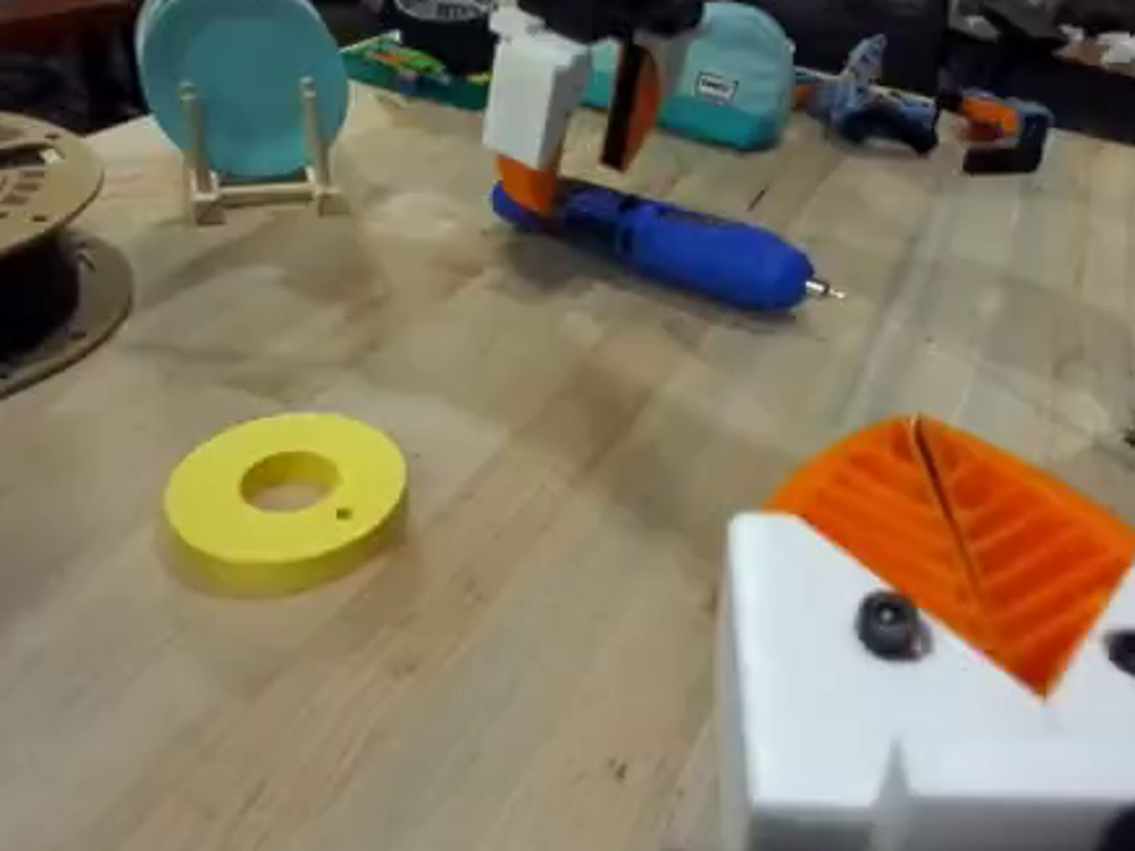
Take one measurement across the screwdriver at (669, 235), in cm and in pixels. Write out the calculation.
Real size ≈ 4.2 cm
Edge pixels: (655, 280), (678, 211)
Size in pixels = sqrt((678 - 655)^2 + (280 - 211)^2) = 73 px
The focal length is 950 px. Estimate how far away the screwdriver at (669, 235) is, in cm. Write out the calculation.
Depth = focal length * real size / size in pixels = 950 * 4.2 / 73 = 54.7 cm
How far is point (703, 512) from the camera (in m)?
0.415
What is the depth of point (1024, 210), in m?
0.736
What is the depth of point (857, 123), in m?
0.803
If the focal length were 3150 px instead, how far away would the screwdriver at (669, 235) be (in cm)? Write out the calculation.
Depth = focal length * real size / size in pixels = 3150 * 4.2 / 73 = 181.2 cm
